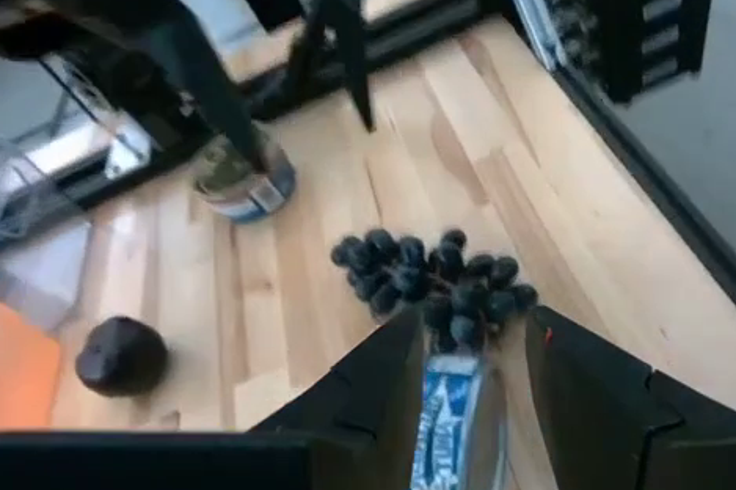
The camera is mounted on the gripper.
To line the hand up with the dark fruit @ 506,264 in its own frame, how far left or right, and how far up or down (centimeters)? Move 3.5 cm to the right and 6.8 cm down.
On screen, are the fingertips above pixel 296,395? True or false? True.
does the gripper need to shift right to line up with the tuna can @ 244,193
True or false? false
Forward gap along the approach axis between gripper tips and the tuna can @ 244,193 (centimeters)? Roughly 31.8 cm.
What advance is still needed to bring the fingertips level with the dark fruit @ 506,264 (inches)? Estimated 7.5 in.
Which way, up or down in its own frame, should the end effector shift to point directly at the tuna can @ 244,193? To aim directly at the tuna can @ 244,193, the end effector must shift, in its own frame, down.
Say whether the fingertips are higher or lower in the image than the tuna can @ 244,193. The fingertips are lower in the image.
